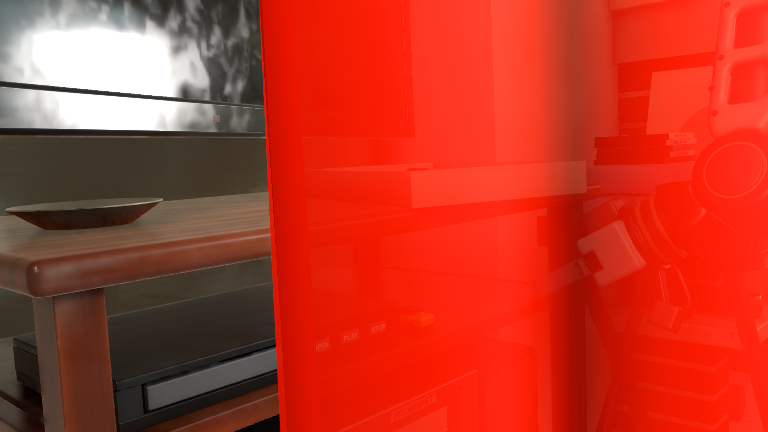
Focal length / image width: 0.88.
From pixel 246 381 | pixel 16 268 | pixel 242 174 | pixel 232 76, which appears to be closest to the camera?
pixel 16 268

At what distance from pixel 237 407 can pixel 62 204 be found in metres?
0.301

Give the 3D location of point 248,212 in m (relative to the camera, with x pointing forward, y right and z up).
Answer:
(0.726, -0.144, 0.004)

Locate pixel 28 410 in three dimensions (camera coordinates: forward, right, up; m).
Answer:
(0.598, -0.310, -0.170)

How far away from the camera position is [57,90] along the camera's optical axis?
492mm

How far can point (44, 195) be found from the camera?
101.1cm

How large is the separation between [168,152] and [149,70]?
584 millimetres

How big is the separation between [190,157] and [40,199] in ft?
0.845

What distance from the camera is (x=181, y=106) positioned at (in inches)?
24.71

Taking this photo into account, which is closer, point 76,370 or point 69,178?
point 76,370

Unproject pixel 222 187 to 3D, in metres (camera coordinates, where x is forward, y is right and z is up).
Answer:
(1.233, -0.291, 0.051)

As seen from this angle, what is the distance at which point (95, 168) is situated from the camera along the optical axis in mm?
1065

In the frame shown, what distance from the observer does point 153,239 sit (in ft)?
1.688

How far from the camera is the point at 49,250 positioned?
1.563 feet

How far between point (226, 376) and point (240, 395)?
0.089ft

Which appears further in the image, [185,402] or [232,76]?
[232,76]

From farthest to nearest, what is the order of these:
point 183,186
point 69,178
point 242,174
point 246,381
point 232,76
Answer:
1. point 242,174
2. point 183,186
3. point 69,178
4. point 232,76
5. point 246,381

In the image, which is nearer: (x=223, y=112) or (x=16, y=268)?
(x=16, y=268)

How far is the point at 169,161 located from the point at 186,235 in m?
0.667

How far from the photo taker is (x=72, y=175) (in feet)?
3.410

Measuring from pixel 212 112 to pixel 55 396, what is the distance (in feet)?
1.017

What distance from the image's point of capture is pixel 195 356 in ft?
1.885

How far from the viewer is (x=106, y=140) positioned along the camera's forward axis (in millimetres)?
1076
